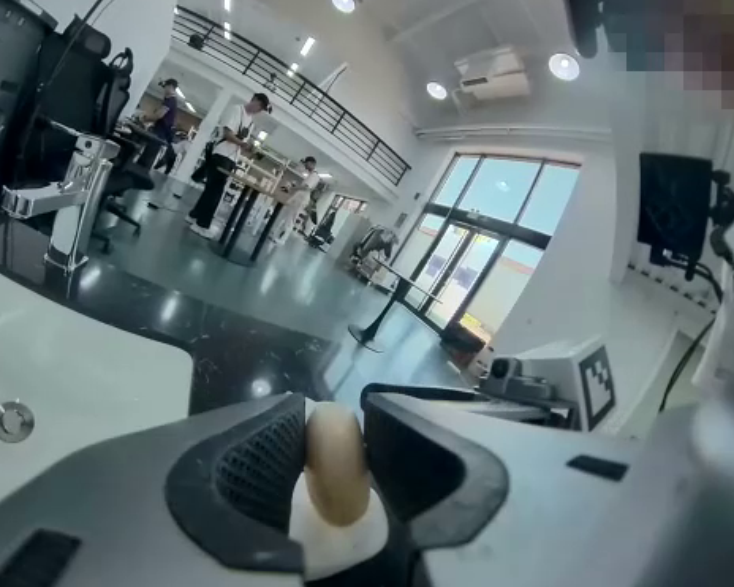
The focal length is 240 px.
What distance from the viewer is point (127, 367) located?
0.16 meters

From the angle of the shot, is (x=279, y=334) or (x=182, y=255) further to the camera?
(x=182, y=255)

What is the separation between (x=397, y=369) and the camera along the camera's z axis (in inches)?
89.61

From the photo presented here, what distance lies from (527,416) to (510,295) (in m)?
4.67

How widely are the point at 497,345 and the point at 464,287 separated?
4.896ft

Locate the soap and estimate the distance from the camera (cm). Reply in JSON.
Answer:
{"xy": [339, 462], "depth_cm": 8.9}

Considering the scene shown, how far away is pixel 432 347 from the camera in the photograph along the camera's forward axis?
3.75m

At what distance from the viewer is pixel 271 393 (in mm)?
269

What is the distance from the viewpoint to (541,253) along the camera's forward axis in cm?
386.8

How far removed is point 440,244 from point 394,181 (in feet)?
7.36

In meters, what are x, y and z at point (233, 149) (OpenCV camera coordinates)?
(-1.300, -1.441, 1.893)

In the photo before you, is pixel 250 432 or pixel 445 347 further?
pixel 445 347

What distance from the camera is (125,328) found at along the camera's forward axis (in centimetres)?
19.0

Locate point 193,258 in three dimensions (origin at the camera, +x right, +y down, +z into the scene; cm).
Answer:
(-137.7, -26.7, 159.0)

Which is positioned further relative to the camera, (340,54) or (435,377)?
(340,54)

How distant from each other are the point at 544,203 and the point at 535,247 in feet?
2.96

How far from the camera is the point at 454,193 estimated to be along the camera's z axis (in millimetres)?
5409

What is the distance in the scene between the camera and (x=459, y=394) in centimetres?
20.7
